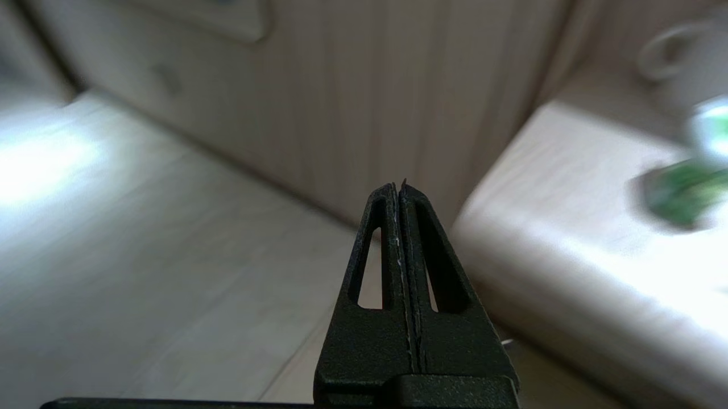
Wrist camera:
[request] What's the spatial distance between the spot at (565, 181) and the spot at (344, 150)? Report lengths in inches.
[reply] Best guess: 27.3 in.
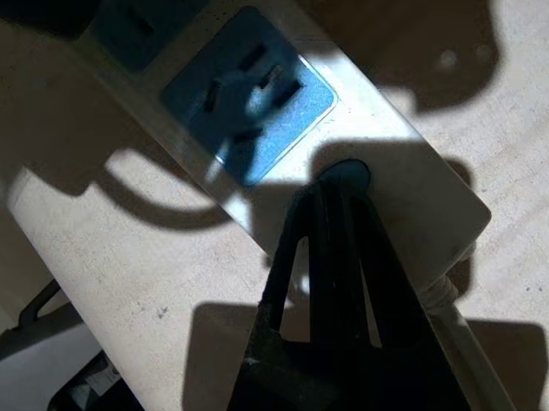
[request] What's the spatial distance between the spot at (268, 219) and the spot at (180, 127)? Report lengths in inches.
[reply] Best guess: 1.2 in.
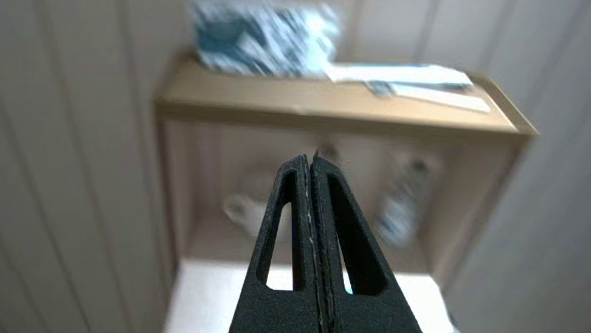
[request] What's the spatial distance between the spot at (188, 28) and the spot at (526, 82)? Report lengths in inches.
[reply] Best guess: 23.1 in.
